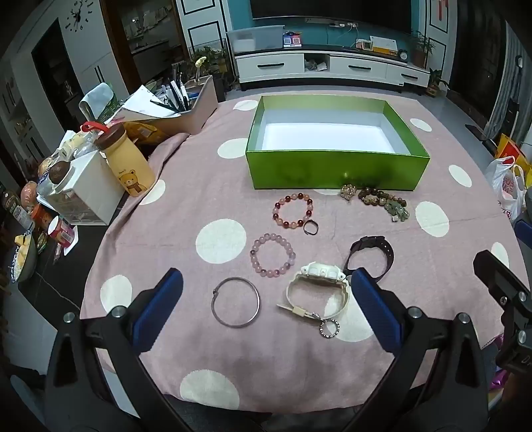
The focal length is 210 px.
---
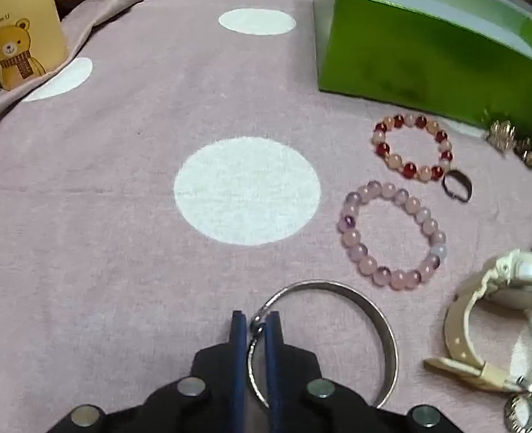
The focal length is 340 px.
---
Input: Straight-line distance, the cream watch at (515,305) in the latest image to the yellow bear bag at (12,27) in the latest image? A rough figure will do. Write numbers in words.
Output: fourteen inches
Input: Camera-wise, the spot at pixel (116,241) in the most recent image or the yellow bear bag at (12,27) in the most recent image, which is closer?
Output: the spot at pixel (116,241) in the most recent image
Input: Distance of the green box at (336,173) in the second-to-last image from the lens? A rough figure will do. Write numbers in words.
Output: eleven inches
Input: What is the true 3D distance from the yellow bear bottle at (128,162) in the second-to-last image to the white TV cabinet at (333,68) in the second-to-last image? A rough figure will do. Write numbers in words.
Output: seventy-five inches
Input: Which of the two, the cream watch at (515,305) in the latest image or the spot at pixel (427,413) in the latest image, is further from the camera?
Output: the cream watch at (515,305) in the latest image
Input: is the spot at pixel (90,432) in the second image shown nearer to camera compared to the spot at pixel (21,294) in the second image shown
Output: yes
